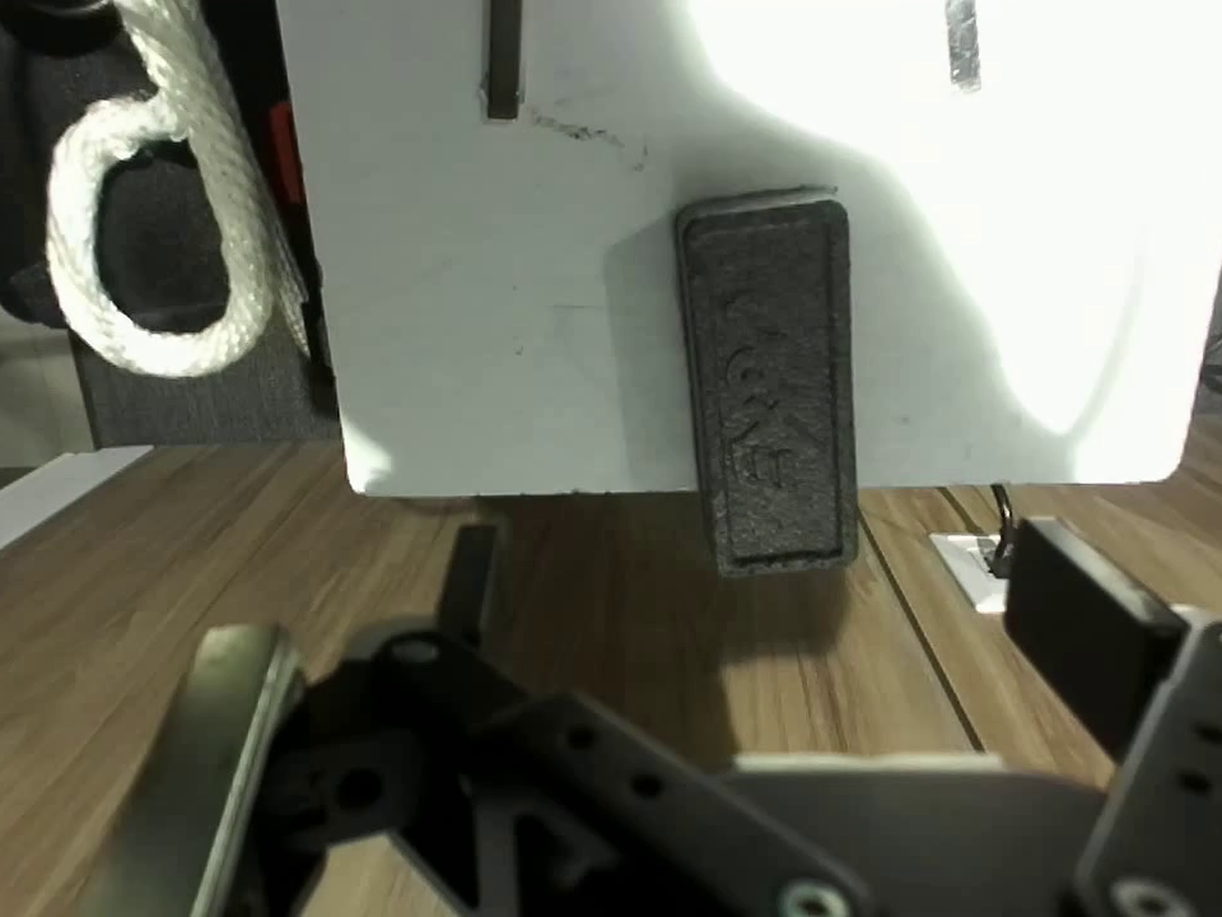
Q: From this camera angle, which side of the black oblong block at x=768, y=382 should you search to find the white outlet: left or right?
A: right
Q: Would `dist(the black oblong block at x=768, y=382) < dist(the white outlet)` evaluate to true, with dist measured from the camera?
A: yes
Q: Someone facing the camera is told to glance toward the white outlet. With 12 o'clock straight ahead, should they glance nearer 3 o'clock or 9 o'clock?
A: 9 o'clock
